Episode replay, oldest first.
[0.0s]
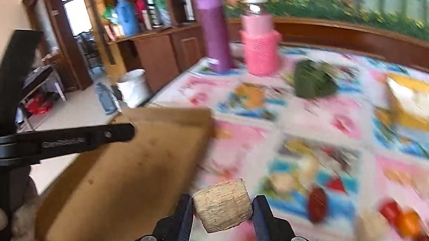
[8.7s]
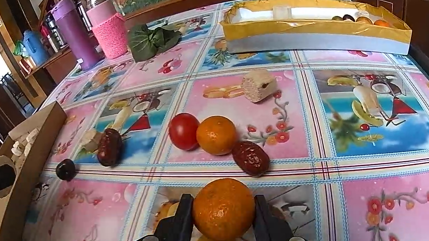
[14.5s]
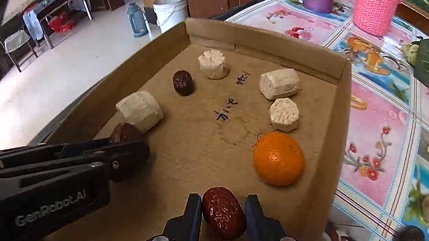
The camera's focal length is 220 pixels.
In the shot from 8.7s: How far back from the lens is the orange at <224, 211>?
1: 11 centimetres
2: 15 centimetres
1

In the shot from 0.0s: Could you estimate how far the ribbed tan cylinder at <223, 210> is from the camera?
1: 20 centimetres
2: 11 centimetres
2

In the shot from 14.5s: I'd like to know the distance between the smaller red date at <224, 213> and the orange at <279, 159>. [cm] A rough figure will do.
5 centimetres

